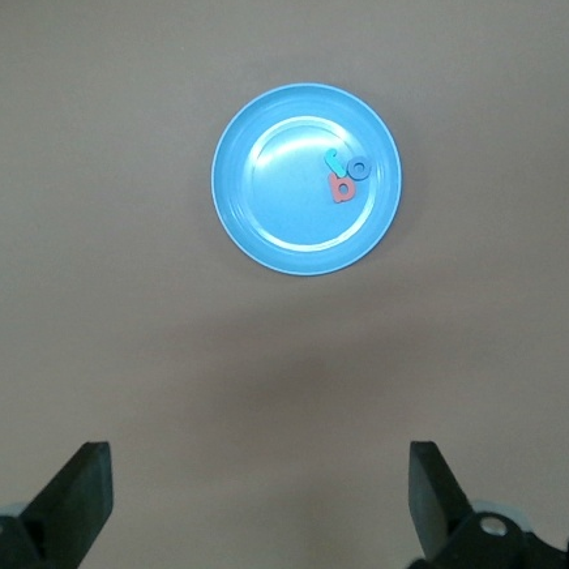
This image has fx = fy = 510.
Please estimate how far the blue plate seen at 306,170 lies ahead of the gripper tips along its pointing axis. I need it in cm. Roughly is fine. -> About 39 cm.
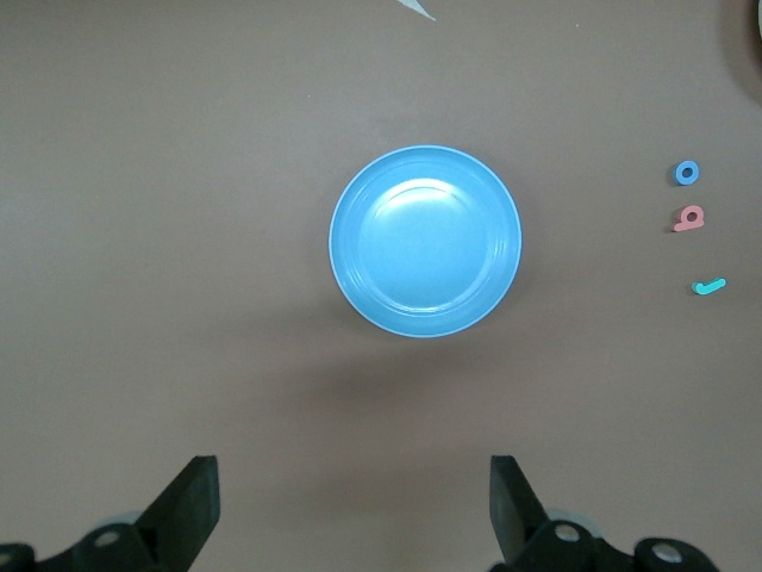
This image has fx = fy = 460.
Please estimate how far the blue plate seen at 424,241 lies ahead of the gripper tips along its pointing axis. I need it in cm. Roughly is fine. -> About 34 cm.
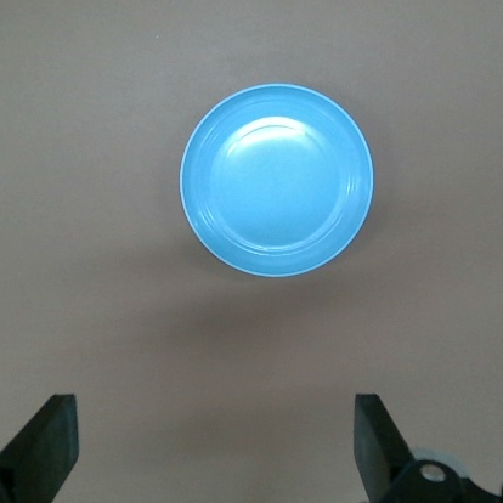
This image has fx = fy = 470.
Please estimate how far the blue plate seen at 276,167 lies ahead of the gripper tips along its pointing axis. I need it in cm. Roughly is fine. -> About 34 cm.
